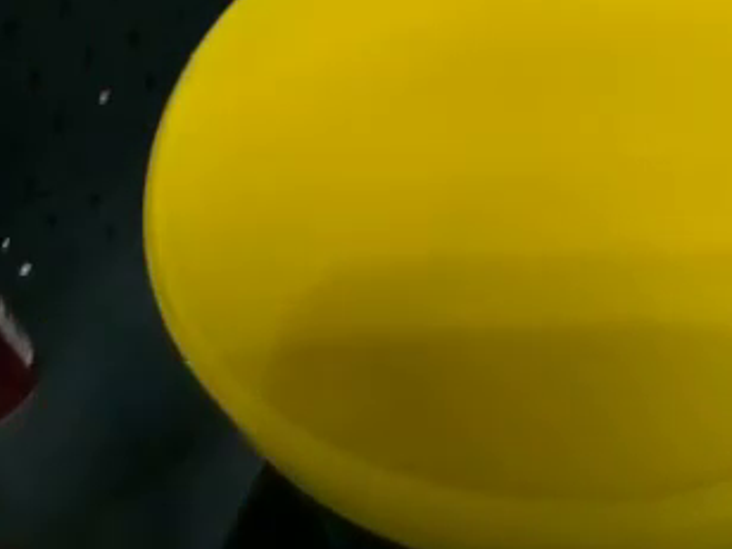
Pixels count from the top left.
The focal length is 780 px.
Pixel [210, 509] lies at roughly 13.2 in from the camera.
Looking at pixel [29, 369] and pixel [55, 512], what sits nearer the lens is pixel [55, 512].
In the depth comparison of pixel [238, 471] and pixel [103, 153], the closer one is pixel [238, 471].
Along the camera's viewing axis, pixel [20, 533] is 13.4 in out.
The depth of pixel [86, 146] is 16.7 in.
